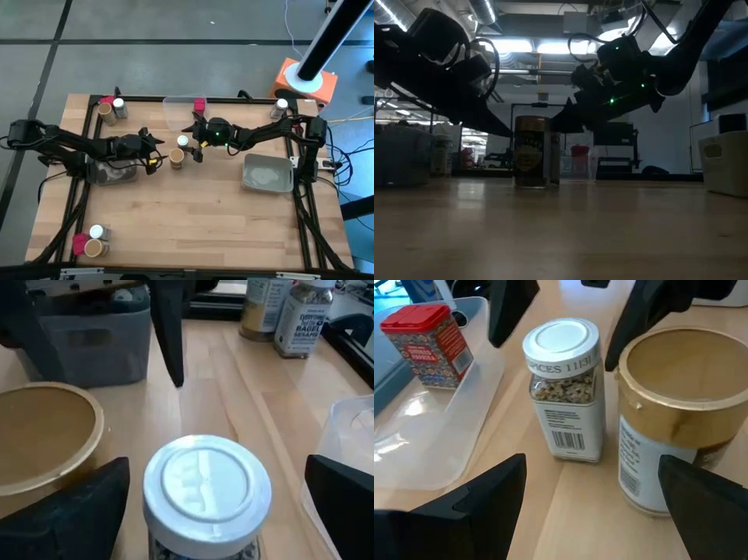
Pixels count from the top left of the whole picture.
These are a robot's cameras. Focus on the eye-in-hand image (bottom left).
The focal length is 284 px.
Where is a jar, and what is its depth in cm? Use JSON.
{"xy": [206, 487], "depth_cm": 9.5}
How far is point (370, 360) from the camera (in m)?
0.365
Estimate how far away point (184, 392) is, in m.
0.308
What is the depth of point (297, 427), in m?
0.282
